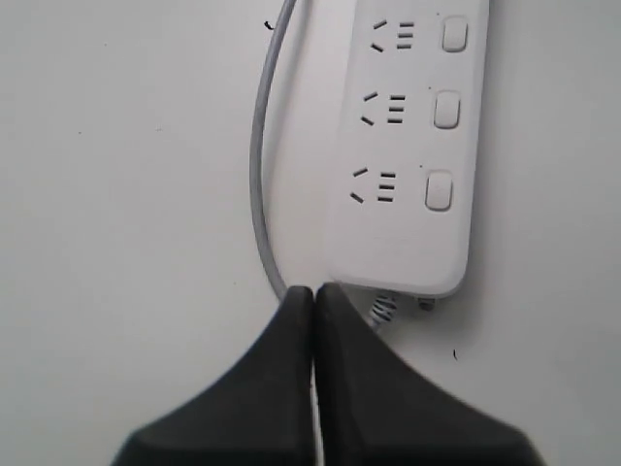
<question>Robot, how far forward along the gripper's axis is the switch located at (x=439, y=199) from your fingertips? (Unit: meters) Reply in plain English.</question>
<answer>Projected onto the approach axis, the distance from the fingertips to the switch located at (x=439, y=199) comes to 0.114 m.</answer>
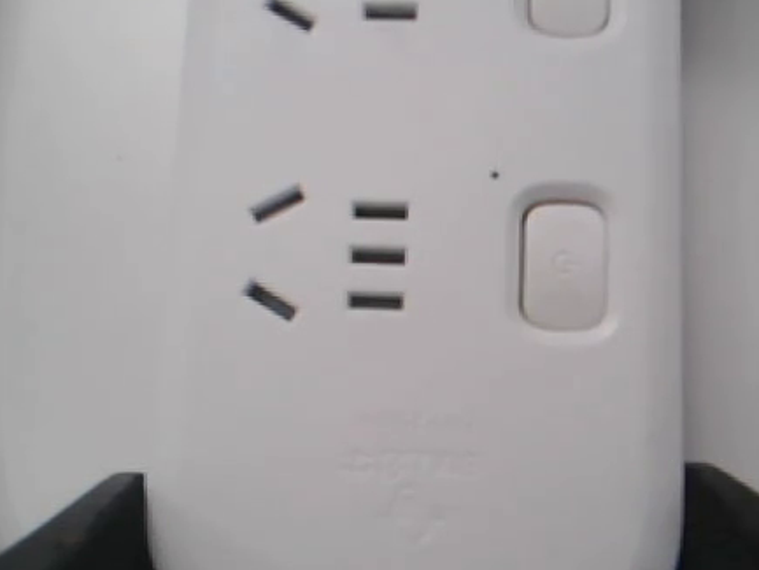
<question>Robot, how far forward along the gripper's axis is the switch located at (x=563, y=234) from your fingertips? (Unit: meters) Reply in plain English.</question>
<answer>Projected onto the approach axis, the distance from the fingertips to the switch located at (x=563, y=234) comes to 0.010 m.</answer>
